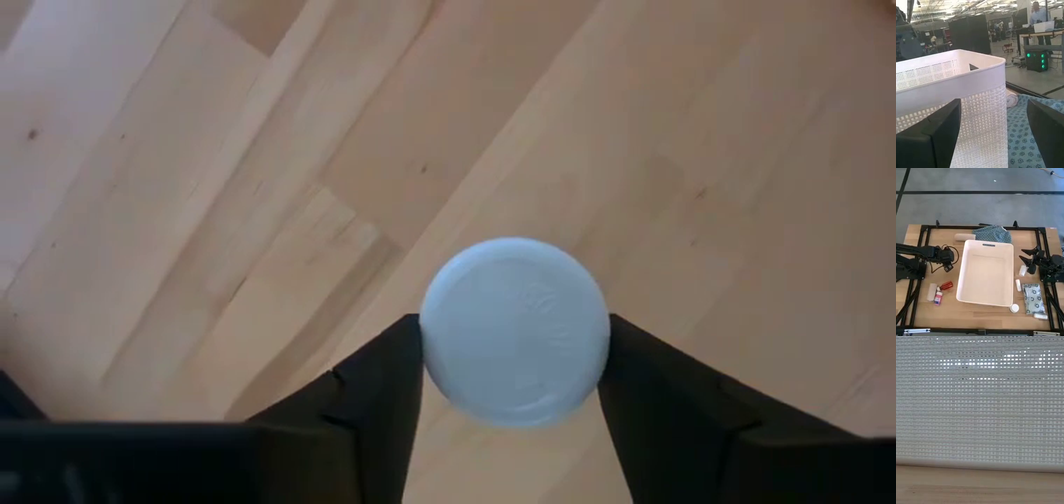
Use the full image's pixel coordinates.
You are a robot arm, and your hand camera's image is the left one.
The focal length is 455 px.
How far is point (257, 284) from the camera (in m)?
0.182
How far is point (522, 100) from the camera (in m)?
0.161
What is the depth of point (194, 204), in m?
0.188
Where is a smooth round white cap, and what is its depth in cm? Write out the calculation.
Location: (517, 332)
Opposite edges: (421, 332), (610, 332)
Size in pixels = 610 − 421 = 189 px
Real size ≈ 3.9 cm
Distance = focal length × real size / size in pixels = 455 × 3.9 / 189 = 9.4 cm
